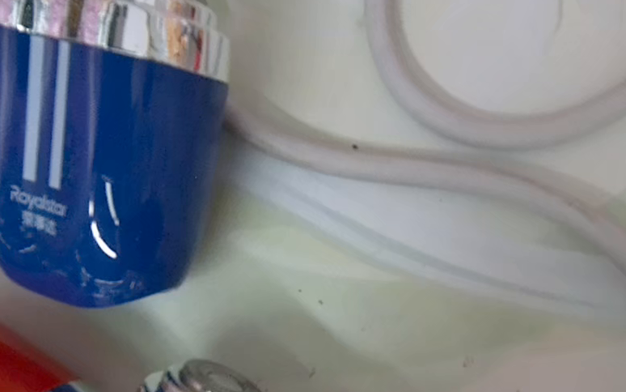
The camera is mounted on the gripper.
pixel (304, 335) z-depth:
0.145 meters
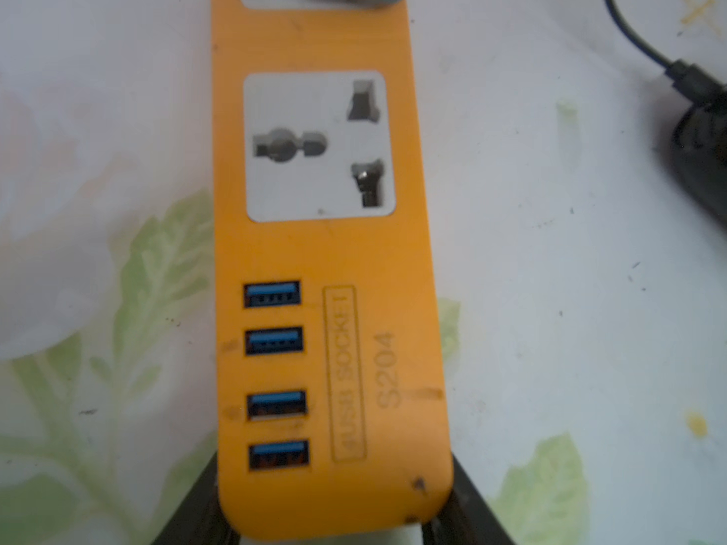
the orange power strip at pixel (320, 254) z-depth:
0.072 meters
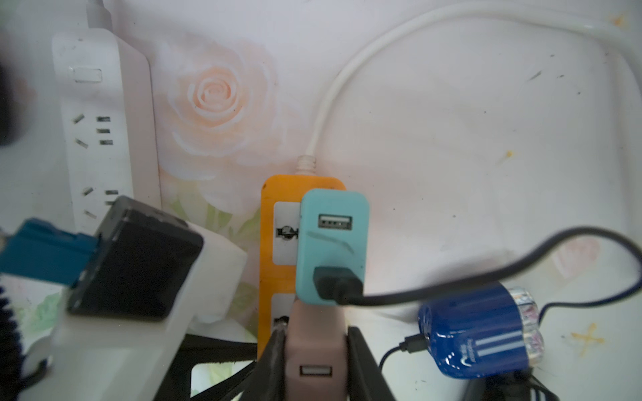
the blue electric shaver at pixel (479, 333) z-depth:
0.144 meters
